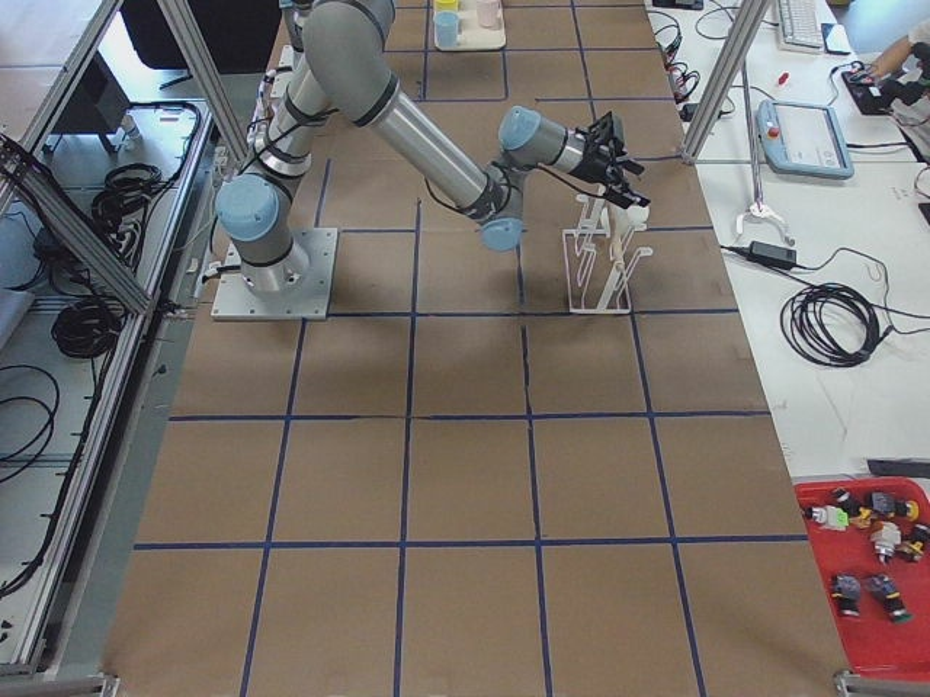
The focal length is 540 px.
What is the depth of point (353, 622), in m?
0.89
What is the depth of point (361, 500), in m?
0.98
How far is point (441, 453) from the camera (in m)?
1.03
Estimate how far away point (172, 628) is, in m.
0.88
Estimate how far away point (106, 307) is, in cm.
195.2
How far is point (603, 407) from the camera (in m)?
1.07
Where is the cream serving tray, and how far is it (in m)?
(474, 35), 1.687 m
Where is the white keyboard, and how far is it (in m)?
(801, 31), 1.764 m
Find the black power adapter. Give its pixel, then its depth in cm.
(770, 253), 133.1 cm
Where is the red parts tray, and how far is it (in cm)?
(871, 535), 99.9 cm
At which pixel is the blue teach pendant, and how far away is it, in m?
(791, 137), 1.519 m
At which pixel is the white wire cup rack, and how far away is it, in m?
(596, 282), 1.212 m
